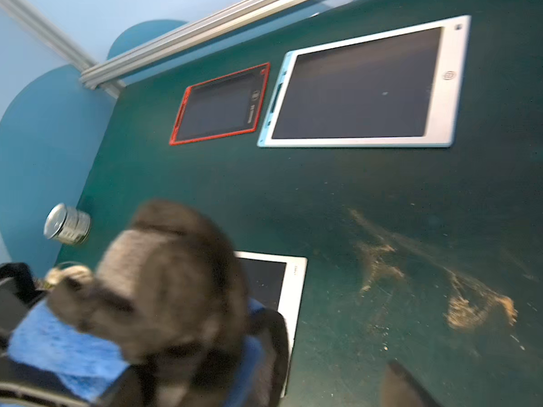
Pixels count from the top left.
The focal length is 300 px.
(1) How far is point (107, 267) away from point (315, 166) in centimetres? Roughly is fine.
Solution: Measured point to point, point (107, 267) and point (315, 166) are 38 cm apart.
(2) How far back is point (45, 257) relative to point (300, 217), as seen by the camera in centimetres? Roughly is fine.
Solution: Point (45, 257) sits deeper in the scene than point (300, 217), by 29 cm.
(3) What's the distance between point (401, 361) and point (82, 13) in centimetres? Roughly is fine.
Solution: A straight line from point (401, 361) to point (82, 13) would be 87 cm long.
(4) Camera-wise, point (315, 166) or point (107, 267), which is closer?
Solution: Between point (315, 166) and point (107, 267), the one closer to the camera is point (107, 267).
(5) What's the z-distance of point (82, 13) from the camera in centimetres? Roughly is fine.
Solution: From where the picture was taken, point (82, 13) is about 68 cm away.
